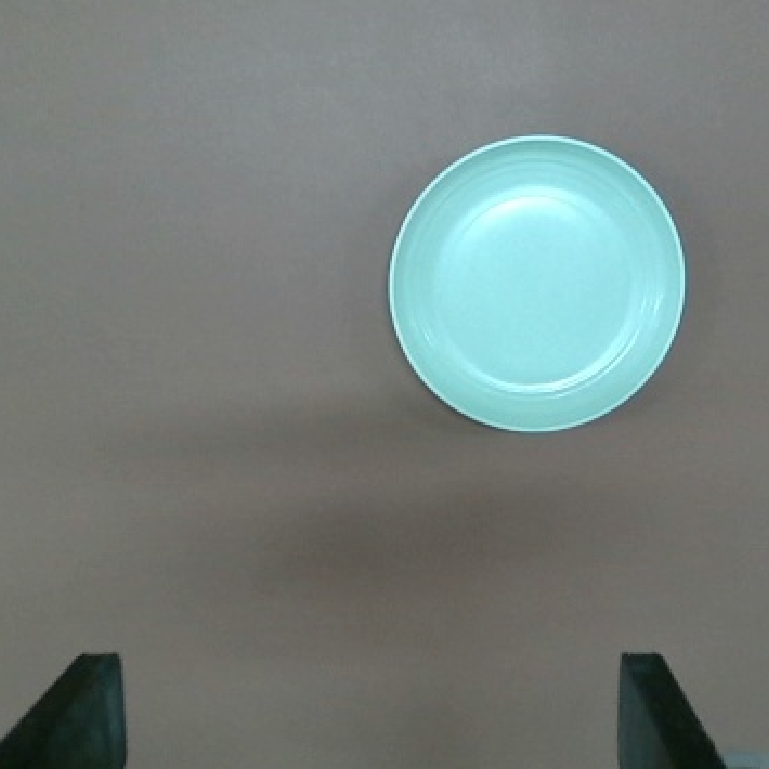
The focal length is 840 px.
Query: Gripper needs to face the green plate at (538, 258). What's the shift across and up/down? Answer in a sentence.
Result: The in-plane displacement between the gripper axis and the green plate amounts to 8.6cm to the right and 9.1cm up.
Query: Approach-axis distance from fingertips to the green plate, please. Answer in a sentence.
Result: The gripper's remaining advance to be level with the green plate is 42.0cm.
